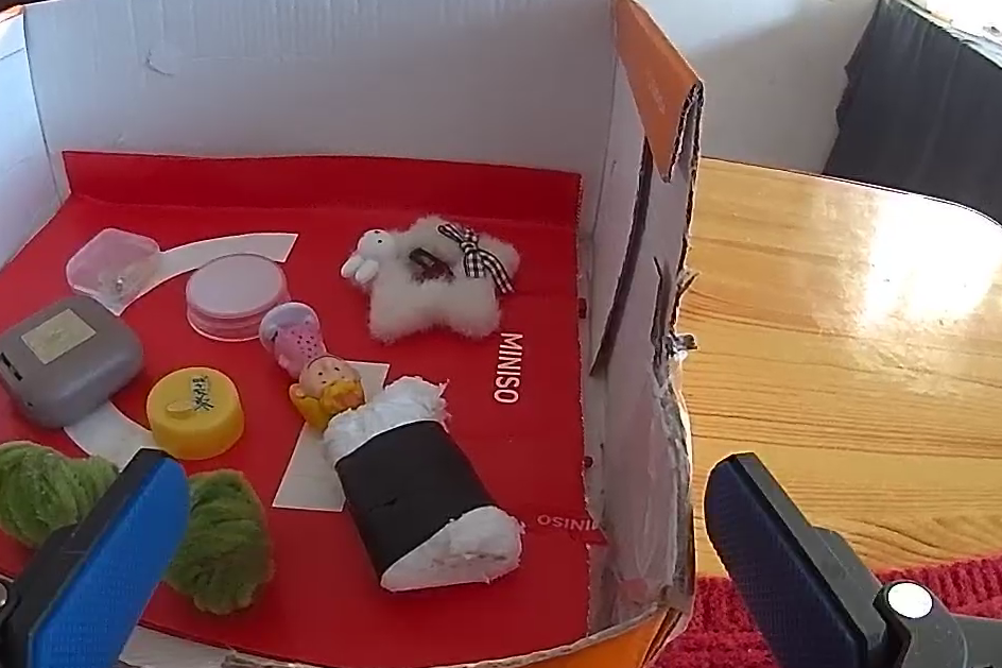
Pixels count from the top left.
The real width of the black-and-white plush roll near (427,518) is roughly 32 mm.
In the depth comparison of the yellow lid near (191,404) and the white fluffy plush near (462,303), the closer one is the yellow lid.
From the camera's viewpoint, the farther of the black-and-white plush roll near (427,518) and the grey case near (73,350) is the grey case.
